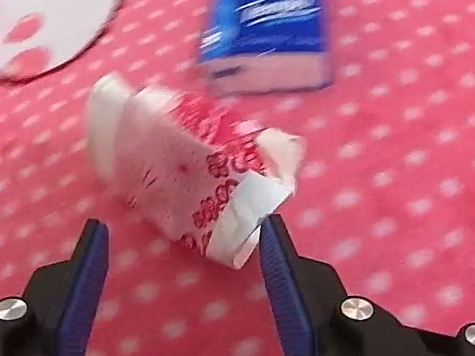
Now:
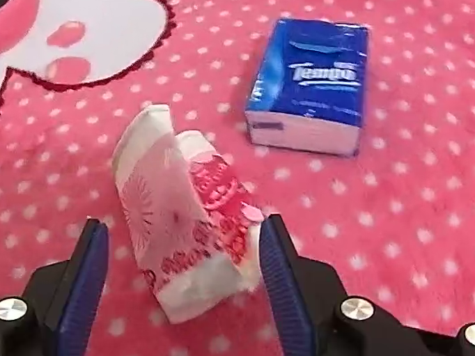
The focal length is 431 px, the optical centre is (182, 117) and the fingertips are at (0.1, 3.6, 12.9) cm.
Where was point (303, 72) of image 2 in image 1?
[254, 11]
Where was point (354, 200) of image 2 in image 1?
[333, 133]
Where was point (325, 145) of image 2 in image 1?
[292, 81]
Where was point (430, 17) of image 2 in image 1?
out of view
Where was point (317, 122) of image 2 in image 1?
[277, 59]
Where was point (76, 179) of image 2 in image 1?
[48, 168]
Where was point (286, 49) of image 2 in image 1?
out of view
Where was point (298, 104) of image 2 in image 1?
[254, 44]
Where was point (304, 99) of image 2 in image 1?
[259, 38]
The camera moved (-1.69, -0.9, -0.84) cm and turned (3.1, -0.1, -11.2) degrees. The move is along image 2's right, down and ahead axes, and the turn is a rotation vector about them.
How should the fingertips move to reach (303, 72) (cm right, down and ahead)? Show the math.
Match in image 1: (254, 11)
Lens distortion: small
Corrected for the turn = (254, 11) rotated by (-3.1, 0.1, 11.2) degrees = (271, 51)
Parallax in x = 271 − 303 = -32 px
Pixels from centre = 271 − 182 = 89 px
Depth = (focal length × move right − pixels from centre × move ahead) ÷ parallax = (431 × (-1.69) − 89 × (-0.84)) ÷ (-32) = (-728.39 − (-74.76)) ÷ (-32) = -653.63 ÷ (-32) = 20.4 cm
Right of the camera ≈ 5.9 cm
Down from the camera ≈ -2.2 cm
Offset = (right, down, depth) − fingertips = (5.9, -2.2, 20.4) − (0.1, 3.6, 12.9) = (5.8, -5.8, 7.5) cm
If I closed now, would that point be between the fingertips? no
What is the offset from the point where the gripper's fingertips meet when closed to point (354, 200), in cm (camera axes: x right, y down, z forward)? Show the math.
Match in image 1: (333, 133)
Lens distortion: too large to triangulate
Estimated depth ≈ 17.7 cm
Right of the camera ≈ 7.6 cm
Down from the camera ≈ 3.7 cm
Offset = (right, down, depth) − fingertips = (7.6, 3.7, 17.7) − (0.1, 3.6, 12.9) = (7.5, 0.1, 4.8) cm
If I closed now, would that point be between the fingertips? no
